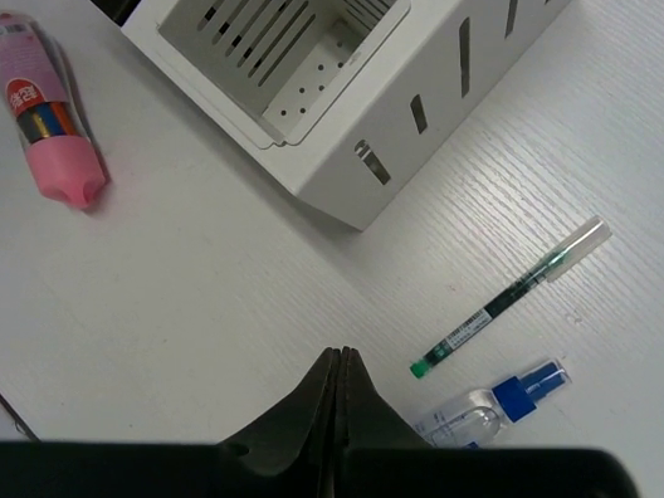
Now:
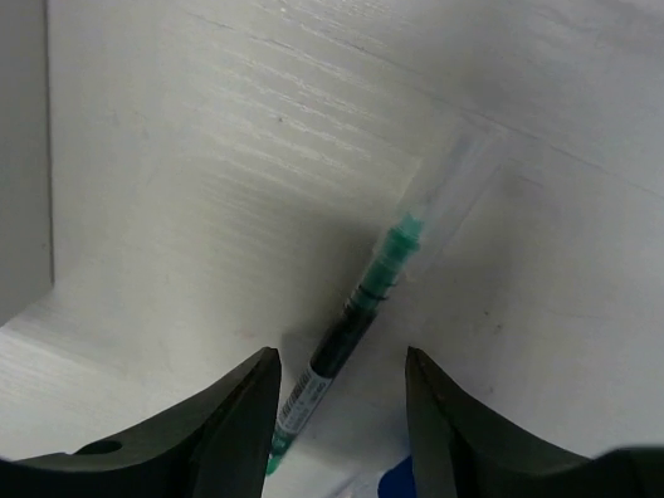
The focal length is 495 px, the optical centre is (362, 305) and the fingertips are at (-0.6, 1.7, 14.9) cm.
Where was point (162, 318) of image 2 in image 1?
[410, 265]
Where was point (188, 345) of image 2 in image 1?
[415, 283]
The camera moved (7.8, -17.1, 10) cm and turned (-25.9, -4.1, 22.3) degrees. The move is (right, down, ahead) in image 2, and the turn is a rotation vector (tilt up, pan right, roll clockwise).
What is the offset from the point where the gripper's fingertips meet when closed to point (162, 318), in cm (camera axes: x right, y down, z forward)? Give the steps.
In image 1: (410, 265)
Lens distortion: small
With the camera's turn undone = (410, 265) rotated by (25.9, 4.1, -22.3) degrees = (386, -9)
Disparity in y = -9 - 318 = -327 px
Pixels from centre = -9 - 305 = -314 px
Depth = (focal length * move down - pixels from centre * move ahead) / disparity = (495 * (-17.1) - (-314) * 10) / (-327) = (-8464.5 - (-3140)) / (-327) = -5324.5 / (-327) = 16.3 cm
Right of the camera = (x - centre x) * depth / focal length = (162 - 362) * 16.3 / 495 = -6.6 cm
Down from the camera = (y - centre y) * depth / focal length = (318 - 305) * 16.3 / 495 = 0.4 cm
From the fingertips = (right, down, depth) - fingertips = (-6.6, 0.4, 16.3) - (-0.6, 1.7, 14.9) = (-6.0, -1.3, 1.4) cm
Would closing now pinch that exact spot? no
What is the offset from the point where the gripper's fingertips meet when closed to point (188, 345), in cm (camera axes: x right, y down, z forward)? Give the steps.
In image 1: (415, 283)
Lens distortion: small
With the camera's turn undone = (415, 283) rotated by (25.9, 4.1, -22.3) degrees = (399, 11)
Disparity in y = 11 - 345 = -334 px
Pixels from centre = 11 - 305 = -294 px
Depth = (focal length * move down - pixels from centre * move ahead) / disparity = (495 * (-17.1) - (-294) * 10) / (-334) = (-8464.5 - (-2940)) / (-334) = -5524.5 / (-334) = 16.5 cm
Right of the camera = (x - centre x) * depth / focal length = (188 - 362) * 16.5 / 495 = -5.8 cm
Down from the camera = (y - centre y) * depth / focal length = (345 - 305) * 16.5 / 495 = 1.3 cm
From the fingertips = (right, down, depth) - fingertips = (-5.8, 1.3, 16.5) - (-0.6, 1.7, 14.9) = (-5.2, -0.4, 1.6) cm
Would closing now pinch that exact spot? no
